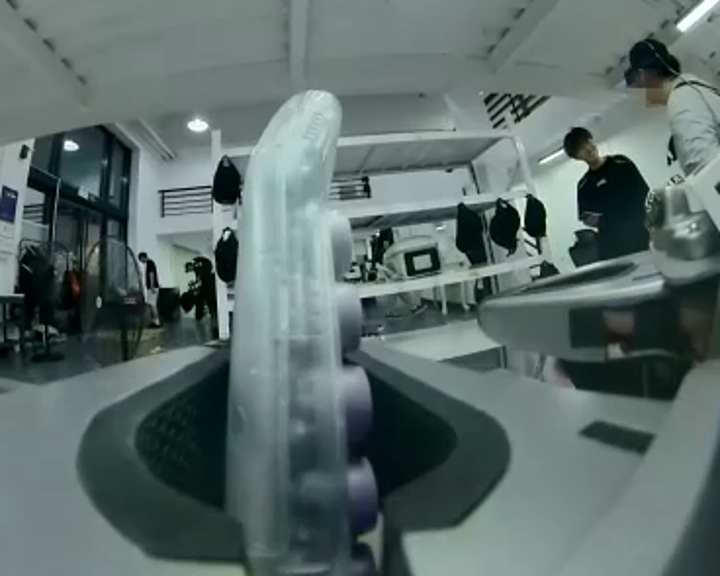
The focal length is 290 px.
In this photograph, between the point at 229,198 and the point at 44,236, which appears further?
the point at 44,236

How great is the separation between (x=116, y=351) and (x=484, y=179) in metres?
2.805

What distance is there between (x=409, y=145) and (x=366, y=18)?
3.431 ft

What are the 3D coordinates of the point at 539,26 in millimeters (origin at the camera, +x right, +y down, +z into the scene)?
(1571, -1892, 1668)

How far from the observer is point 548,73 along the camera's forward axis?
2501mm

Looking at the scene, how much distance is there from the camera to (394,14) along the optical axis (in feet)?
5.144

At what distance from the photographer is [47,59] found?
35.27 inches

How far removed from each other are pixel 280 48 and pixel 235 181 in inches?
51.77

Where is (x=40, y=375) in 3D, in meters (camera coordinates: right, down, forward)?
(-2.928, 1.102, 1.898)

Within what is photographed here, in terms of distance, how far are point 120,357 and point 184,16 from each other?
221.3 cm

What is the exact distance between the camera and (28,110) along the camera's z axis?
1269 millimetres

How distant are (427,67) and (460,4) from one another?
0.660 metres

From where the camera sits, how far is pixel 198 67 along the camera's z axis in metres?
1.648

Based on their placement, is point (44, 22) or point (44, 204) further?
point (44, 204)

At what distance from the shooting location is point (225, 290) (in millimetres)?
1372

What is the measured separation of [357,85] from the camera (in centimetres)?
208.3

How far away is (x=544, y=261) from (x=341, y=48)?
2.105 meters

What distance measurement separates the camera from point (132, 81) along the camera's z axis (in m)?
1.540

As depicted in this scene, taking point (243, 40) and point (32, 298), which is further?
point (32, 298)

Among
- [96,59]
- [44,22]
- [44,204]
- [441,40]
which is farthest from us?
[44,204]

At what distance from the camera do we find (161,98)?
66.21 inches

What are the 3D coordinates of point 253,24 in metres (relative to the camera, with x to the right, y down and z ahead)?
(-0.649, -1.749, 1.377)

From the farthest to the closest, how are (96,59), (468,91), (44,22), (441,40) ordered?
(468,91) → (441,40) → (96,59) → (44,22)
